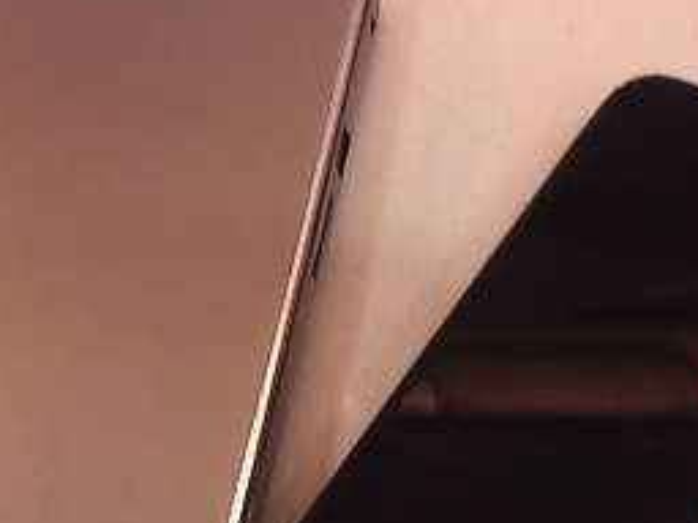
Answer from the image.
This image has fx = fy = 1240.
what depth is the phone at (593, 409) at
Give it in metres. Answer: about 0.274 m
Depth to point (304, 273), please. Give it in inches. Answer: about 12.1 in
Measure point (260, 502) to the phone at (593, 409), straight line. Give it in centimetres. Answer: about 7.9 cm
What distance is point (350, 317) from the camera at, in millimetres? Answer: about 319 mm
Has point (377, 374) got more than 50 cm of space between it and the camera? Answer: no
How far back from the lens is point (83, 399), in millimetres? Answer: about 302 mm
